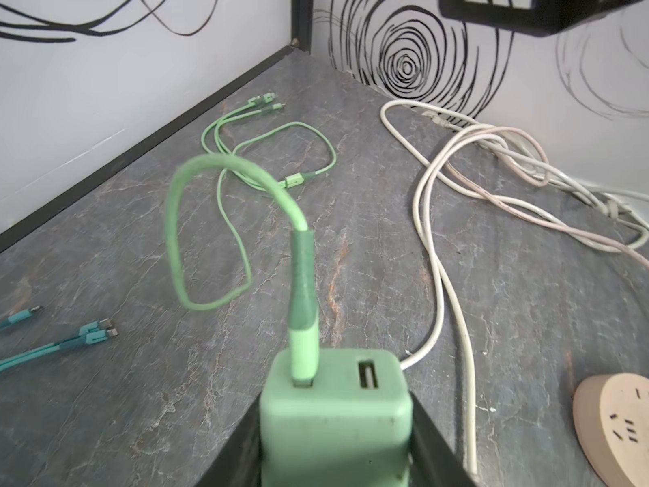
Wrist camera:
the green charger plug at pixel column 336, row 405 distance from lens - 6.7cm
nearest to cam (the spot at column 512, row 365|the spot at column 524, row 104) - The spot at column 512, row 365
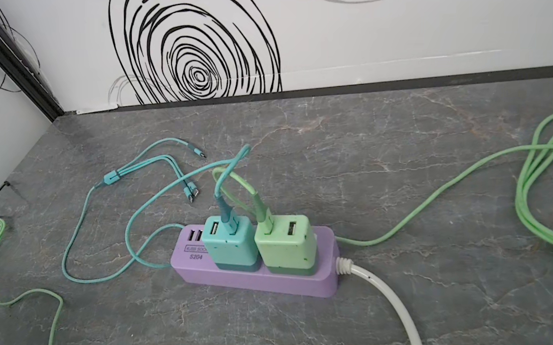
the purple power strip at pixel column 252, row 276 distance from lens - 29.0cm
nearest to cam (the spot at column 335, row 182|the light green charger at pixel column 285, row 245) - The light green charger at pixel column 285, row 245
